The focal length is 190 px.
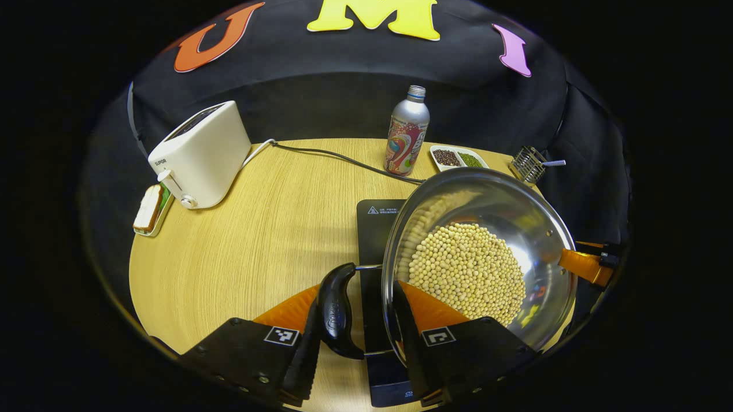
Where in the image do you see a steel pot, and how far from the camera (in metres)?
[506, 211], 0.199 metres

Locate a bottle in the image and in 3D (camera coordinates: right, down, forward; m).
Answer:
(407, 133), at (0.061, -0.124, 0.254)

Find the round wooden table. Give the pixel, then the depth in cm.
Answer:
(258, 240), 23.4 cm

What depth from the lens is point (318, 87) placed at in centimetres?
35.9

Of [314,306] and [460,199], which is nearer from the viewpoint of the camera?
[314,306]

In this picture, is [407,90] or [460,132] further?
[460,132]

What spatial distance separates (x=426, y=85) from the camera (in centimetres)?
37.8

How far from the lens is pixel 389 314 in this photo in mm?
100

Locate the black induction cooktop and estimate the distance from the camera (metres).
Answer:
[373,223], 0.207 metres

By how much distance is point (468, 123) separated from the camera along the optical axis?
0.485 metres

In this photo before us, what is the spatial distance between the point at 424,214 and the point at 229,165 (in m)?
0.350

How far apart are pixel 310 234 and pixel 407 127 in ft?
0.741

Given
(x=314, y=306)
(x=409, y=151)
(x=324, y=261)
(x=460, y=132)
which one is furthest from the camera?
(x=460, y=132)

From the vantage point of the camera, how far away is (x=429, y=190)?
16.4 centimetres

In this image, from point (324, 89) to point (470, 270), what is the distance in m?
0.507

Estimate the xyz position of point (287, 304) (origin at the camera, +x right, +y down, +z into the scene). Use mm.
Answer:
(-53, 74, 99)

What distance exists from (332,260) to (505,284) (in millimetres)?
229

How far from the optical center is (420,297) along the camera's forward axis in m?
0.108

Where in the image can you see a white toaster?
(200, 153)

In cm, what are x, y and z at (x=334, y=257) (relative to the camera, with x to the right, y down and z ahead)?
(-4.2, 7.7, 23.2)

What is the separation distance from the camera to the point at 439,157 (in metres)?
0.357

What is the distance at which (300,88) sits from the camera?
1.149 feet

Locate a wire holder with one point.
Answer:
(528, 163)
